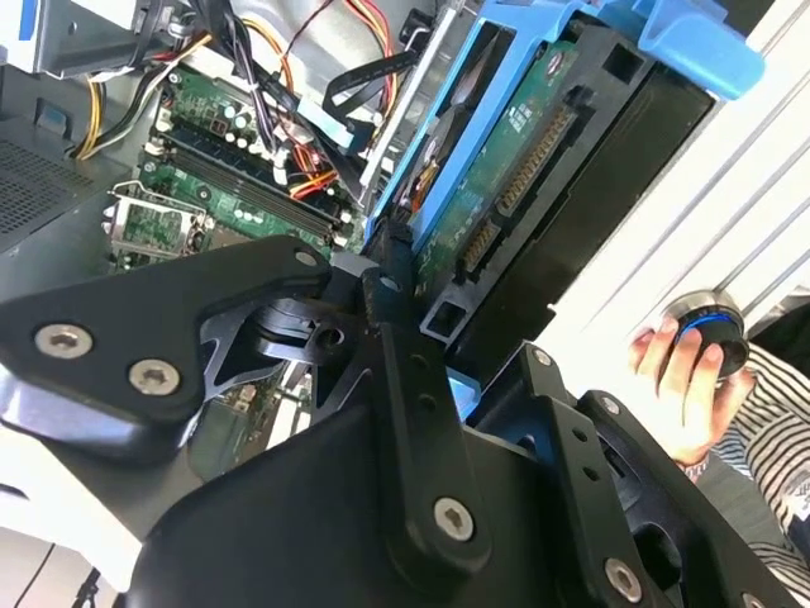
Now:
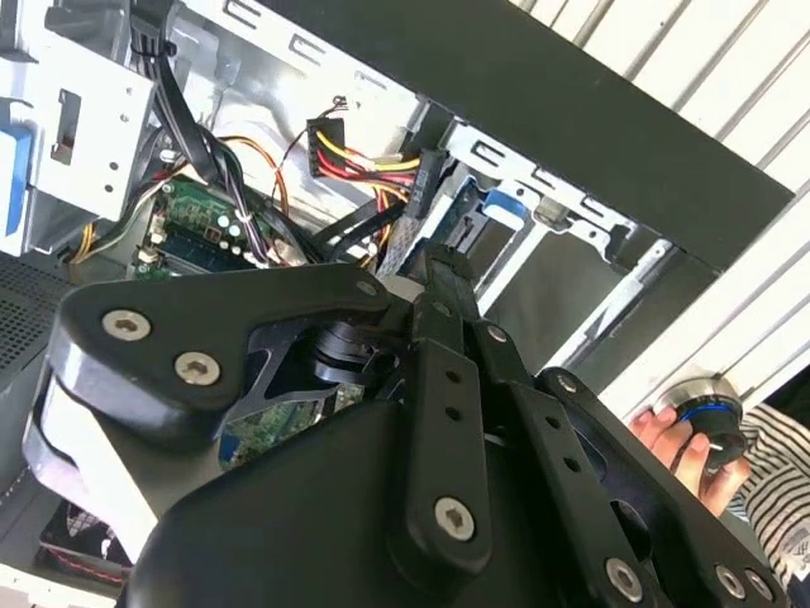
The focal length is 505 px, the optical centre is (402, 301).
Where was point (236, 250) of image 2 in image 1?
[241, 143]
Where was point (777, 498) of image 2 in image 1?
[778, 444]
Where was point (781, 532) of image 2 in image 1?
[782, 476]
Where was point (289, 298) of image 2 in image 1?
on the gripper
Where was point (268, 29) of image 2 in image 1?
out of view
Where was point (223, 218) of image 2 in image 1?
[229, 109]
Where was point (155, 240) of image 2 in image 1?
[161, 128]
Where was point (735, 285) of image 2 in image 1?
[735, 189]
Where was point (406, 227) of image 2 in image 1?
[413, 73]
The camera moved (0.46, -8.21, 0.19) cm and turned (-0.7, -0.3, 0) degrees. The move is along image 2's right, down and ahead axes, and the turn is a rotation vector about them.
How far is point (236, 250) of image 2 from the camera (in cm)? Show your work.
Same point in image 1: (241, 143)
Lens distortion: small
Corrected for the turn = (241, 143) rotated by (0.7, 0.3, 0) degrees = (243, 136)
Disparity in y = 136 - 250 = -114 px
Pixels from centre = 136 - 301 = -165 px
Depth = (focal length × move down - pixels from centre × move ahead) / disparity = (505 × (-8.21) - (-165) × 0.19) / (-114) = (-4146.05 - (-31.35)) / (-114) = -4114.7 / (-114) = 36.1 cm
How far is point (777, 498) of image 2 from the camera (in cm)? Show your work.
Same point in image 1: (778, 444)
Lens distortion: small
Corrected for the turn = (778, 444) rotated by (0.7, 0.3, 0) degrees = (781, 438)
Disparity in y = 438 - 498 = -60 px
Pixels from centre = 438 - 301 = 137 px
Depth = (focal length × move down - pixels from centre × move ahead) / disparity = (505 × (-8.21) - 137 × 0.19) / (-60) = (-4146.05 - 26.03) / (-60) = -4172.08 / (-60) = 69.5 cm
